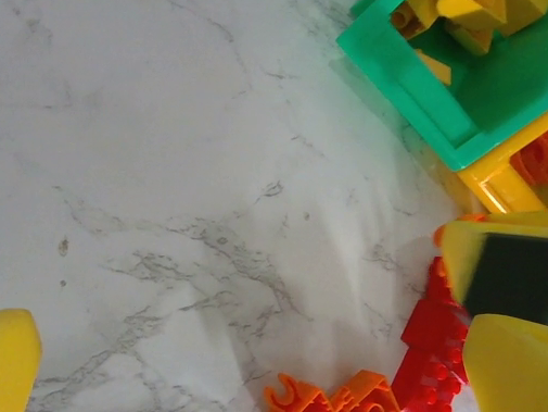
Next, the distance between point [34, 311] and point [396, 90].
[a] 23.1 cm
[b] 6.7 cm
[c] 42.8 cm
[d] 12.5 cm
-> a
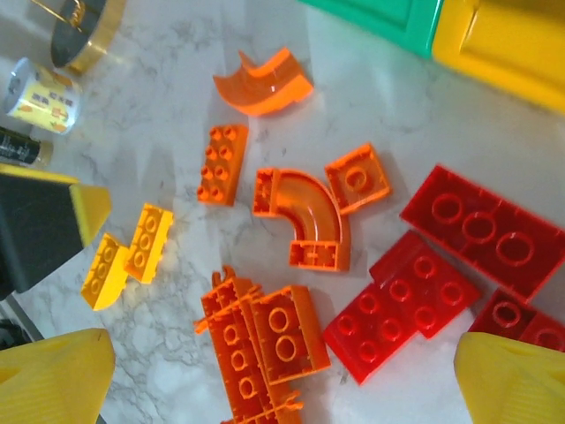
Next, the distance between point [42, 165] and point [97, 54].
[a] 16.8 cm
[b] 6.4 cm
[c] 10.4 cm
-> a
